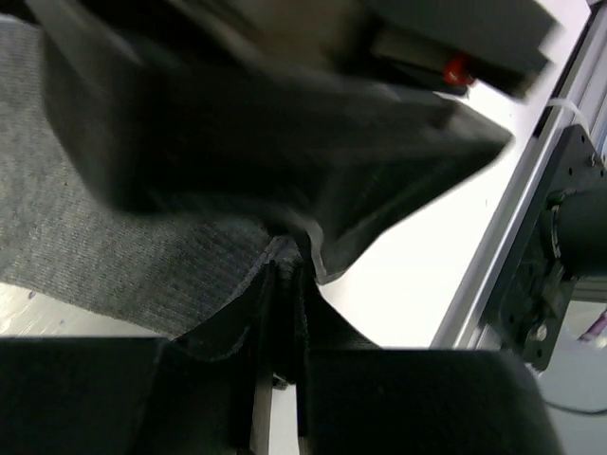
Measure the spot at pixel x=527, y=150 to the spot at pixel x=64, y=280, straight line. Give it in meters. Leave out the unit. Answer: 0.316
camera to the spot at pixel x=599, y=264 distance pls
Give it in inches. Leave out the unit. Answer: 9.7
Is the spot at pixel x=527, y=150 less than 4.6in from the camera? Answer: No
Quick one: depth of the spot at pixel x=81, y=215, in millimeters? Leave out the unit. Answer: 132
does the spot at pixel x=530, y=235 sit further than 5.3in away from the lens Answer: Yes
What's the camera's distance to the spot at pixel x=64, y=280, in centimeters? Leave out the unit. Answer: 12.8
